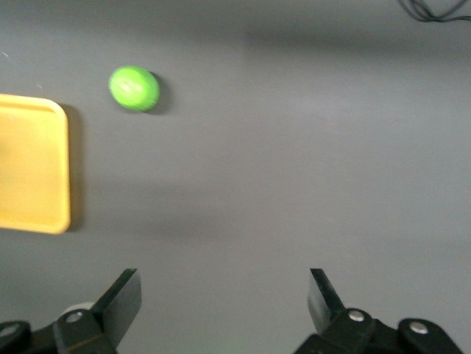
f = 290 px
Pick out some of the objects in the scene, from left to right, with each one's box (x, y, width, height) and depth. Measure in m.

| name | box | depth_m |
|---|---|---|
| yellow plastic tray | [0, 94, 70, 140] | 0.589 |
| green ball | [109, 66, 51, 45] | 0.478 |

